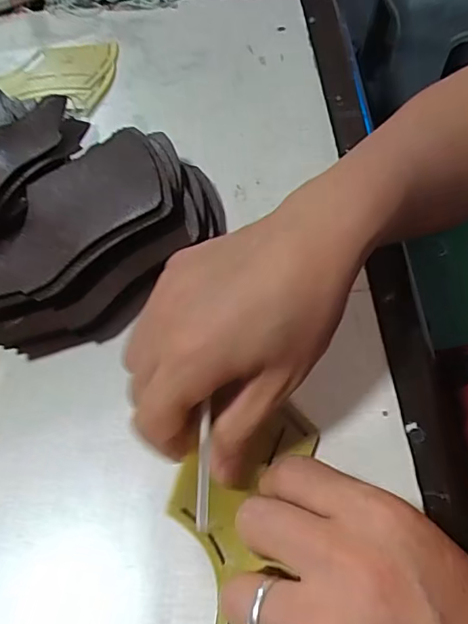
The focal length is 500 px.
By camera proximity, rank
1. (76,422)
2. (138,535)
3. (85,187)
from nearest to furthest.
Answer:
(138,535)
(76,422)
(85,187)

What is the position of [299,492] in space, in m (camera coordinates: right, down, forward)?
(0.026, 0.072, 0.200)

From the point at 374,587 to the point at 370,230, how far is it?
136 mm

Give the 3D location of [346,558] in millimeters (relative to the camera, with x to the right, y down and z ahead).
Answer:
(38, 84, 171)

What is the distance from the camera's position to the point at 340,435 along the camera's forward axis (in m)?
0.267

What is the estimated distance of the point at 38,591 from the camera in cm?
24.4

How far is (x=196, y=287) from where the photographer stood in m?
0.212

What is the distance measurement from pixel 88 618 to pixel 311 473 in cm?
12.8

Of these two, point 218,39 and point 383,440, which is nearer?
point 383,440

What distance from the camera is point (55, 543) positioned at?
0.253 metres

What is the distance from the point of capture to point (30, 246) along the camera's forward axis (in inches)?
11.80

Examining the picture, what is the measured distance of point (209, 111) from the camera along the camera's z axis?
1.311 feet

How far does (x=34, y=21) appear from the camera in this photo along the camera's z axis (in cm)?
49.8

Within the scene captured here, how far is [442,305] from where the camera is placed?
784mm

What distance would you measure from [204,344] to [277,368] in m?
0.033

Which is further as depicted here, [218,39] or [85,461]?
[218,39]

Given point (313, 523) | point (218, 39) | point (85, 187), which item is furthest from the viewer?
point (218, 39)

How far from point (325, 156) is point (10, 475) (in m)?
0.295

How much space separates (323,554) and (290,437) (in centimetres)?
9.0

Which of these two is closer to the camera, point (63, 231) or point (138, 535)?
point (138, 535)

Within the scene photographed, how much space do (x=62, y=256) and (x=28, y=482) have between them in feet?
0.414

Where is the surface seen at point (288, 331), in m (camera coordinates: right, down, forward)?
(0.023, 0.008, 0.204)

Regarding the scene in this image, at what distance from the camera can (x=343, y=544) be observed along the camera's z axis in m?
0.174
